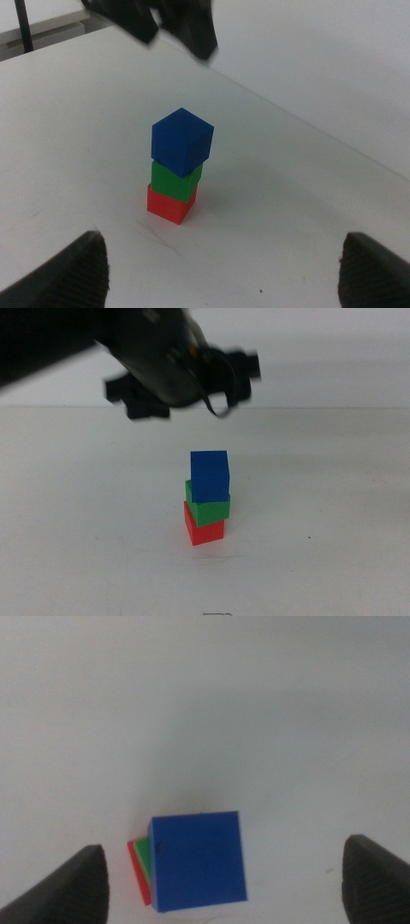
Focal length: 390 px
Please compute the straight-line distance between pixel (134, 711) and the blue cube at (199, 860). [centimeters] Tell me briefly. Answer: Around 21.9 centimeters, point to point.
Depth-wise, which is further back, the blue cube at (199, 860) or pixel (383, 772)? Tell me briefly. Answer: pixel (383, 772)
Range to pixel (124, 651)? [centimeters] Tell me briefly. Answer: The camera is 41.2 centimeters from pixel (124, 651).
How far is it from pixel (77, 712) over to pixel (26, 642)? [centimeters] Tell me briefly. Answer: 8.9 centimeters or so.
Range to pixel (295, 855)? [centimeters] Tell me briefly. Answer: The camera is 37.9 centimeters from pixel (295, 855).
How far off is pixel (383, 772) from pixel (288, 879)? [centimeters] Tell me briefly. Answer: approx 16.3 centimeters
